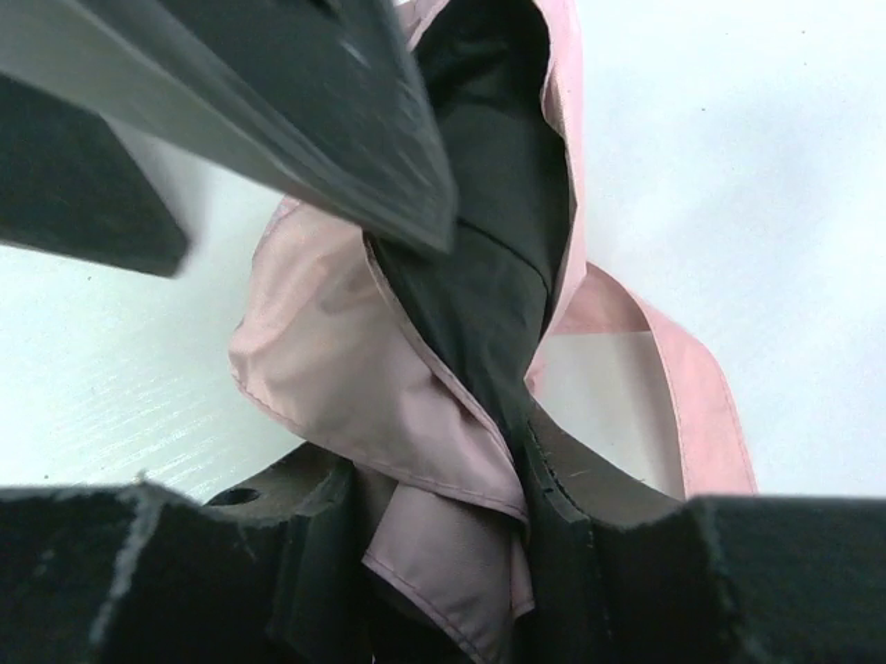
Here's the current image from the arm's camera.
the pink fabric near <330, 358> lateral offset from jaws (cm; count right as positive): -1.8
